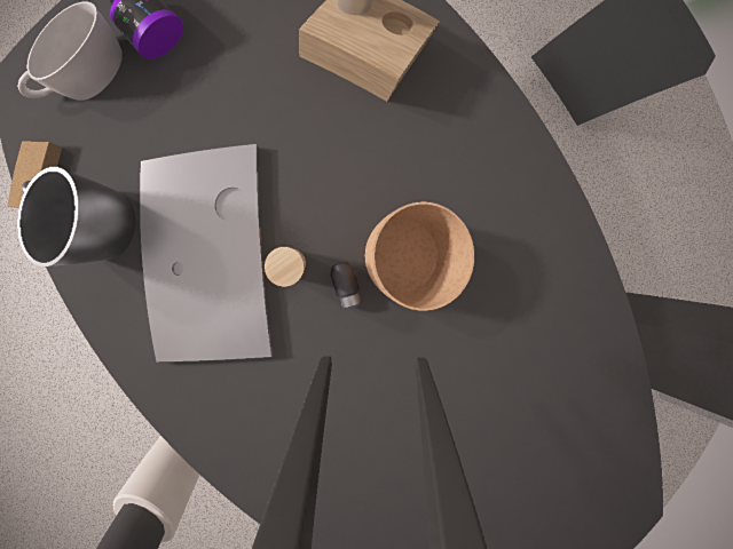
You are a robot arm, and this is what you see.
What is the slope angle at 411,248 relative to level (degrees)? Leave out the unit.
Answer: 0
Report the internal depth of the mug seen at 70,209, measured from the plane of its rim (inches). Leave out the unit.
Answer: 3.9
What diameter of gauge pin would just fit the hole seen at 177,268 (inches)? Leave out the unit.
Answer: 0.5
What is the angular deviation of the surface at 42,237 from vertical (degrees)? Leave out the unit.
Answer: 1
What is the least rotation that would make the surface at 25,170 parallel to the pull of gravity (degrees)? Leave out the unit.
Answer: 90
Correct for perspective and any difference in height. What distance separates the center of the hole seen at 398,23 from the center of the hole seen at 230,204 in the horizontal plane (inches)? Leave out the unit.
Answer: 9.2
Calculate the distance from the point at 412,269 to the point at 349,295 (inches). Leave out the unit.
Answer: 2.7
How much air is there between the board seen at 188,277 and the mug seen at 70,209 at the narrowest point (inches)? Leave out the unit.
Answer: 0.5
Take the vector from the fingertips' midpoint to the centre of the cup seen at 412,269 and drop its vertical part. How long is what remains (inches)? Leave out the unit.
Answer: 3.0
